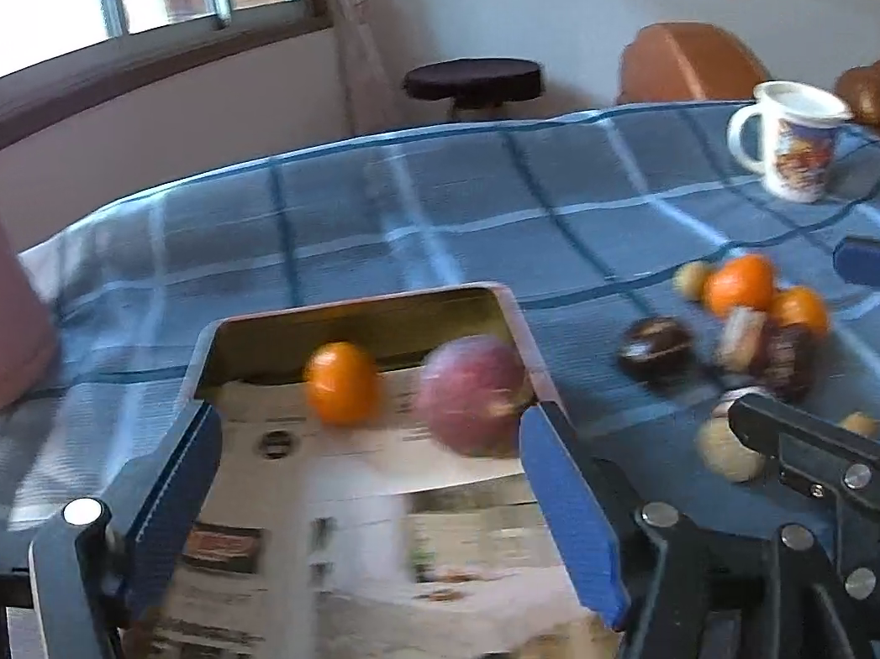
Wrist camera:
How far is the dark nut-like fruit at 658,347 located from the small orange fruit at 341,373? approx 152 millimeters
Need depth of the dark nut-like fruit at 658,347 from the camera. Estimated at 219 millimeters.
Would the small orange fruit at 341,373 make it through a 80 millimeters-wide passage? yes
